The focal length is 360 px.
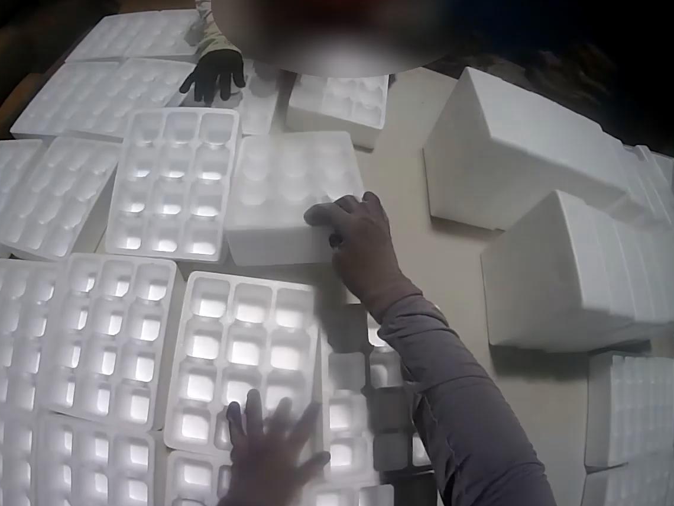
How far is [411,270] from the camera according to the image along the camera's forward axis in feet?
2.139

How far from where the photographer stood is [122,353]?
1.328 feet

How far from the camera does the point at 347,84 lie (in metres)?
0.685

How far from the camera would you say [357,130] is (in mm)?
676

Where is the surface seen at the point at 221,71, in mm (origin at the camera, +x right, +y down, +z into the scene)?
(-190, -327, 560)

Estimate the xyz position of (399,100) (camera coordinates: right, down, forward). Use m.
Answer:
(0.160, -0.377, 0.831)

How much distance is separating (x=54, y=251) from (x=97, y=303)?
125 mm

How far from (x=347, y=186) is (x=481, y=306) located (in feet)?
1.126

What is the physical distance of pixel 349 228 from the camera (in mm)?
385

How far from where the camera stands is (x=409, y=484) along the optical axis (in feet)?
1.342

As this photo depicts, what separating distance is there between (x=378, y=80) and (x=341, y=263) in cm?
50.2

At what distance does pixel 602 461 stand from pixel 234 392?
73.1cm

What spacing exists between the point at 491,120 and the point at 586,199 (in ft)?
0.657

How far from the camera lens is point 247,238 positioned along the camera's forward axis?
45.6 cm

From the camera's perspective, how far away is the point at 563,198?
463mm

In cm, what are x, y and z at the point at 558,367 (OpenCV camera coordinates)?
(46.7, 21.5, 62.0)

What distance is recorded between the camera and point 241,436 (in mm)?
392
